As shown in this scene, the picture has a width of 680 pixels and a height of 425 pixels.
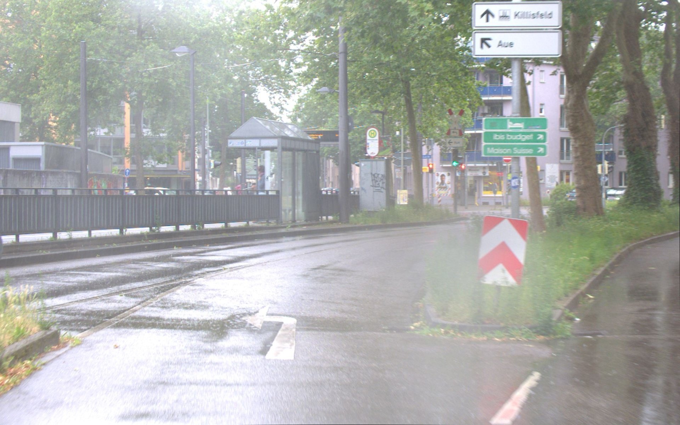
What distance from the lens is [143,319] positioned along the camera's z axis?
1395cm

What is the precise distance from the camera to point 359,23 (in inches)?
887

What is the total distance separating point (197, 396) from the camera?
8.95m

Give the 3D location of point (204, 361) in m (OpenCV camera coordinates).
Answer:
(-1.18, 1.35, 10.77)

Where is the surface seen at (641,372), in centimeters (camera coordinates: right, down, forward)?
(329, 176, 1312)

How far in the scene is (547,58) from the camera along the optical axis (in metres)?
18.7

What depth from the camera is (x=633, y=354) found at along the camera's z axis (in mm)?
13183

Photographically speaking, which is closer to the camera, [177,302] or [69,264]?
[177,302]

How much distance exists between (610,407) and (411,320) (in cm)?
236

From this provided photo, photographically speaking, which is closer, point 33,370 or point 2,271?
point 33,370

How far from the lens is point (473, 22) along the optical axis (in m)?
18.8

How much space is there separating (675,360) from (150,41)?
52.9 m

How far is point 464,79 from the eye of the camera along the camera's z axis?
18.9 meters

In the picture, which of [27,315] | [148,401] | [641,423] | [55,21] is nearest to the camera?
[148,401]

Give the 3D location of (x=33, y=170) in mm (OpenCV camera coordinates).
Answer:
(-10280, -1259, 40954)

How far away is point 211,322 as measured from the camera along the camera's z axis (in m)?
13.6

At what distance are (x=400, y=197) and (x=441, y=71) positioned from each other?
5723 millimetres

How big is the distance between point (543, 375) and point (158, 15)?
53.6m

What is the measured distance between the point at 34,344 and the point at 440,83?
993cm

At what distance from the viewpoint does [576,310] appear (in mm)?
13440

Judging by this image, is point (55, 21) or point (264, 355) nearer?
point (264, 355)

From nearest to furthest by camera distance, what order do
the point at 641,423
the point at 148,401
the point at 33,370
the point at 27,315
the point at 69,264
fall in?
the point at 148,401, the point at 33,370, the point at 27,315, the point at 641,423, the point at 69,264

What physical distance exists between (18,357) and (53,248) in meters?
13.3
